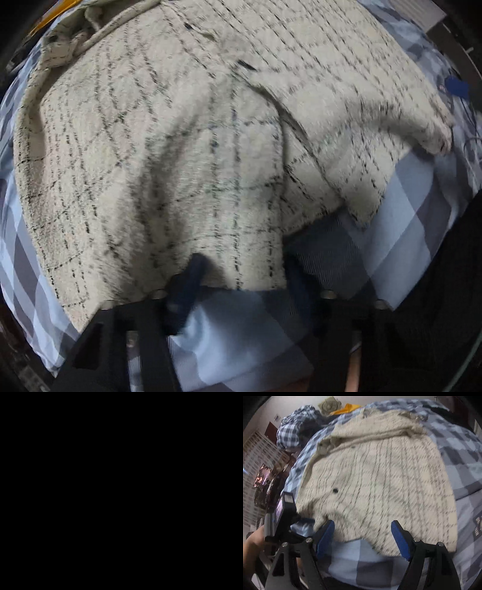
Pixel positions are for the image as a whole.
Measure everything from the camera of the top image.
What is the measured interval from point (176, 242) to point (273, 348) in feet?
0.309

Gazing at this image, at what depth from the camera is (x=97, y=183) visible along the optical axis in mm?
95

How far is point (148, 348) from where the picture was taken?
0.043m

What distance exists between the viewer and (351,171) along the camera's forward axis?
0.347 ft

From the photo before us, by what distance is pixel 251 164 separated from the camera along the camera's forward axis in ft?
0.326

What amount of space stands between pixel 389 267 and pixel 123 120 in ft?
0.727

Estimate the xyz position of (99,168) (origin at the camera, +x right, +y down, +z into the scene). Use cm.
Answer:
(-9.7, -2.7, 9.5)

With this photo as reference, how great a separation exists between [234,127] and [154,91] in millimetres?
65

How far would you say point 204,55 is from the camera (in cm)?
9.7

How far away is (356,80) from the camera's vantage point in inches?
4.04

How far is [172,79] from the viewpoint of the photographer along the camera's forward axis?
98 millimetres

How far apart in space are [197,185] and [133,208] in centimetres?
4.2

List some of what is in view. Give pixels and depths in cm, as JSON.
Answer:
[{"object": "checked bed cover", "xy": [241, 337], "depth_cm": 9.5}]

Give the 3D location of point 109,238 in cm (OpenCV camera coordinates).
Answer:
(-8.6, 1.9, 9.4)

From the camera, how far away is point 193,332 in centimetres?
9.7
